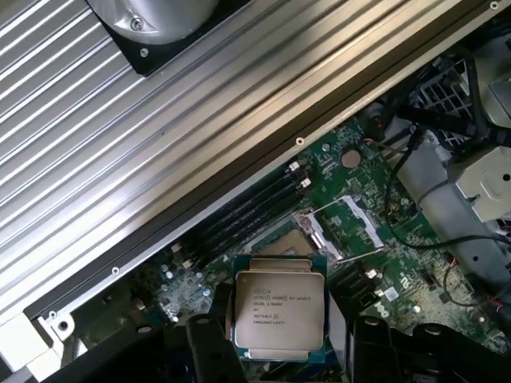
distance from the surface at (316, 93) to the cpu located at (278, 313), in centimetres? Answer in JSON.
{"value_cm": 28}
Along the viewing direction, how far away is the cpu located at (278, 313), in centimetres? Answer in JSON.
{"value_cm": 14}
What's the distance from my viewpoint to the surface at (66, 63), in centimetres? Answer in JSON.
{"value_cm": 38}
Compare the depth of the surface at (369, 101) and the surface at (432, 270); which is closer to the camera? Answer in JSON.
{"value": "surface at (369, 101)"}
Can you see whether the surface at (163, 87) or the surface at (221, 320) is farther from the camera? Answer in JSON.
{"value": "surface at (163, 87)"}
